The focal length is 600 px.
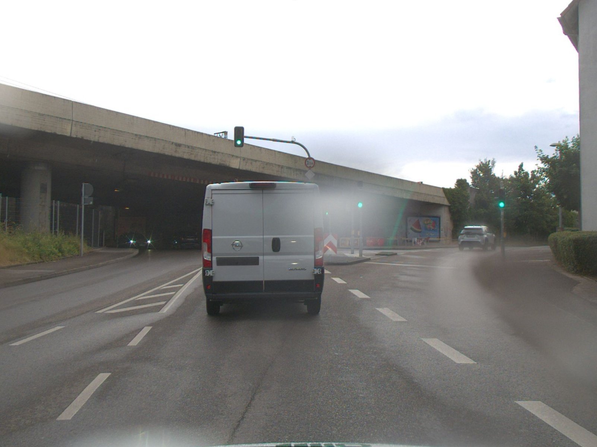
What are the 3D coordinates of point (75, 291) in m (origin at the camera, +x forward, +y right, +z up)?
(14.34, -5.33, -1.56)

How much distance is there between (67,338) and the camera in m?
8.32

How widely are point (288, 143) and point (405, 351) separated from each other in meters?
25.6

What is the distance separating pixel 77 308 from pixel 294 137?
21827 millimetres

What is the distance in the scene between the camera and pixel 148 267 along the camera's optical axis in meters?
22.0

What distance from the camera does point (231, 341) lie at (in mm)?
8226

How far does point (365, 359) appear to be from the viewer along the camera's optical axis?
23.1ft

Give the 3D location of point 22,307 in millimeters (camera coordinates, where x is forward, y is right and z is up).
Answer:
(11295, -5194, -1520)

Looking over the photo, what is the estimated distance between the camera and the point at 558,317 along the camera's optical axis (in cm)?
933

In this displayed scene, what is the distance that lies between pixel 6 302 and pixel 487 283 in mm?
11100

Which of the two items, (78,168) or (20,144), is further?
(78,168)

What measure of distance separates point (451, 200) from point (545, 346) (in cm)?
6260

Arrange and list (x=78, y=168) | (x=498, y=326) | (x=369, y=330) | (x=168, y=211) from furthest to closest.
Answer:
1. (x=168, y=211)
2. (x=78, y=168)
3. (x=498, y=326)
4. (x=369, y=330)

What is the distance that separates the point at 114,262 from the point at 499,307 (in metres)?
17.4

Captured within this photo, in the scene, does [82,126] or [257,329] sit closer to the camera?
[257,329]

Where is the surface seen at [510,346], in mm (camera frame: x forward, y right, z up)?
(7895, 2766, -1531)

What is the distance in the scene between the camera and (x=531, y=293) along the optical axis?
12669 mm

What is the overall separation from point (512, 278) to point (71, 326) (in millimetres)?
11442

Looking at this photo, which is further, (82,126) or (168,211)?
(168,211)

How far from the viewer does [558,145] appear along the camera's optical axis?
30654mm

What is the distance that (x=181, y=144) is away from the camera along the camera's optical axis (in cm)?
3622

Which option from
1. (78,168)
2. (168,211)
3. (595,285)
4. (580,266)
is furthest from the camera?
(168,211)

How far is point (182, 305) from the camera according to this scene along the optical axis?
455 inches
